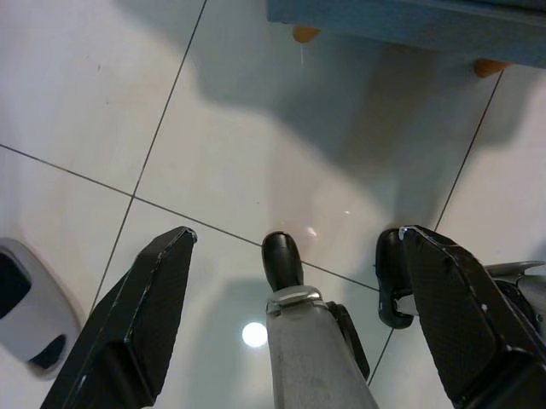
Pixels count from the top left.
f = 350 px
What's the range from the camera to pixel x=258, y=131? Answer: around 683 mm
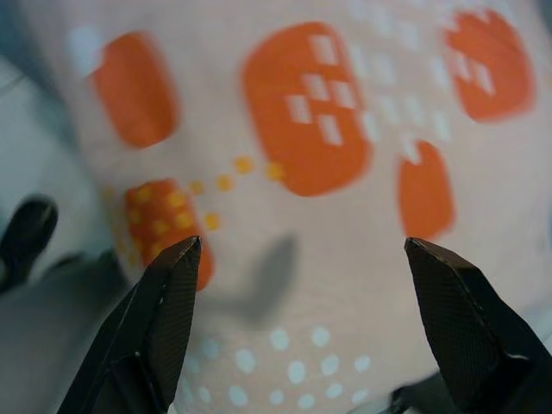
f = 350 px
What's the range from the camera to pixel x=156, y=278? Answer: around 83 mm
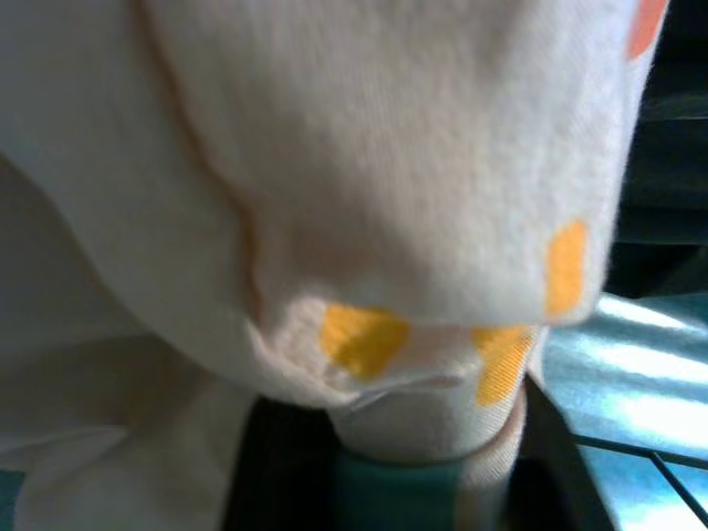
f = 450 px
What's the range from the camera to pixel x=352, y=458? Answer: around 68 mm
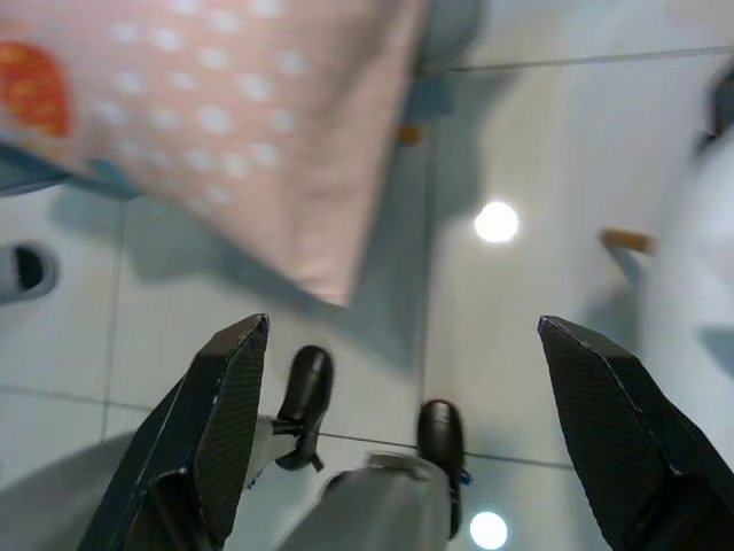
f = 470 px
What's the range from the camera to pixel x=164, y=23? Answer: around 260 mm
